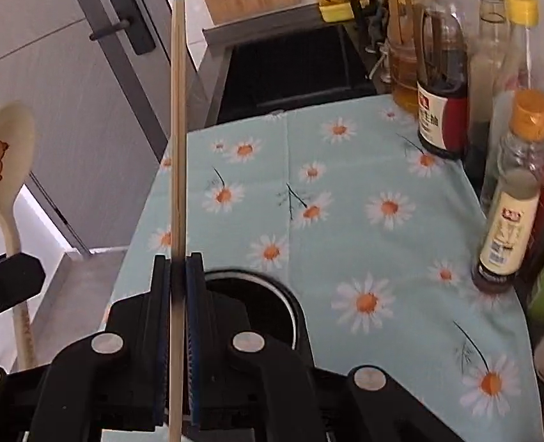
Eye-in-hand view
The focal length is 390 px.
How far are the dark round holder seen at [257, 290] and the single wooden chopstick seen at [176, 129] from each other?
Answer:
144 millimeters
Which has the larger depth value, the dark round holder seen at [257, 290] or the black sink seen at [294, 72]?
Answer:
the black sink
Of point [190, 132] and the single wooden chopstick seen at [176, 129], which is a longer way from the camera?
Answer:
point [190, 132]
